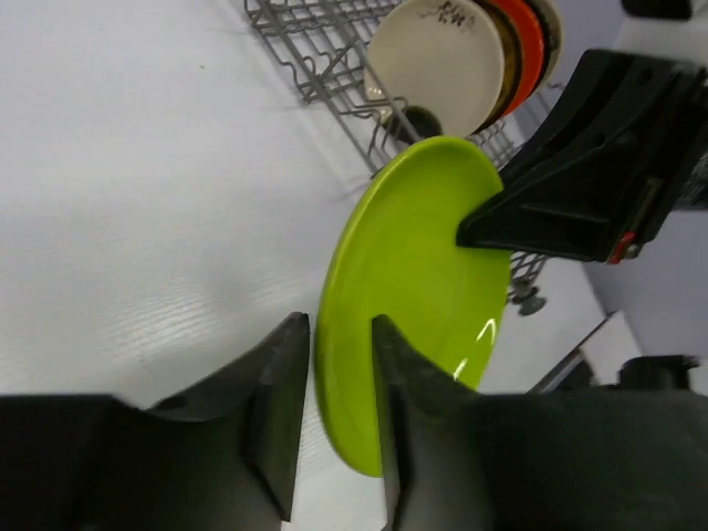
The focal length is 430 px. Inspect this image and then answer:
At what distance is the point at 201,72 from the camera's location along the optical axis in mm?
363

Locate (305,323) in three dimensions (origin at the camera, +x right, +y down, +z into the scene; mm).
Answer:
(-16, 16, 135)

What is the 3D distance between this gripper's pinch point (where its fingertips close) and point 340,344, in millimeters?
13

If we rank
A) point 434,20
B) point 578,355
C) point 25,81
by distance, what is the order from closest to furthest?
point 25,81
point 434,20
point 578,355

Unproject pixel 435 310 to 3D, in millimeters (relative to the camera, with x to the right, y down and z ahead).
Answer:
(39, 19, 219)

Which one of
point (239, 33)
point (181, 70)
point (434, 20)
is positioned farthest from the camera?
point (434, 20)

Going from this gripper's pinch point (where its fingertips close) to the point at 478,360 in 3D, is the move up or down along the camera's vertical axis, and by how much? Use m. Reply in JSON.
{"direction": "down", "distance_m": 0.031}

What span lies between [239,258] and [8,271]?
0.140 m

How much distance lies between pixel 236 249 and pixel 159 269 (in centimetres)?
6.0

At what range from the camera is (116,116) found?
307 mm

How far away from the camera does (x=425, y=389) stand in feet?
0.268

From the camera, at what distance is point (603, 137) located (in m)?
0.203

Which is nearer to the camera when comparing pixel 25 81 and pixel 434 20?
pixel 25 81

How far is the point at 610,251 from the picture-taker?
0.741 ft

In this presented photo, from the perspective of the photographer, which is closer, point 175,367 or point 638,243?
point 638,243

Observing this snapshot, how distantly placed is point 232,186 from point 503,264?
8.73 inches

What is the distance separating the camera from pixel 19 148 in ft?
0.862

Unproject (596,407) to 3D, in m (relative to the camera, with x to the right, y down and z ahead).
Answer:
(0.019, 0.011, 0.033)

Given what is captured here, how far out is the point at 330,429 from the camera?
14.5 cm

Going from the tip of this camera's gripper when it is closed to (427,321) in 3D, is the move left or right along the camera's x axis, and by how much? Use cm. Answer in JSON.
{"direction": "right", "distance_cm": 4.1}

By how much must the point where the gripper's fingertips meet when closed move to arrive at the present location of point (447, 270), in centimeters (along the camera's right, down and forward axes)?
(5.2, -1.7, 7.2)

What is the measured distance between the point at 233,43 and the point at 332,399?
36.9 cm

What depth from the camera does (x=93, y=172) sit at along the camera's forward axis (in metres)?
0.286

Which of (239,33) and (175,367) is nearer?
(175,367)

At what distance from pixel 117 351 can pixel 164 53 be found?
240 millimetres

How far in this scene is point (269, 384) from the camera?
0.279 ft

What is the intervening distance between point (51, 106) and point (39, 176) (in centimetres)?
5.2
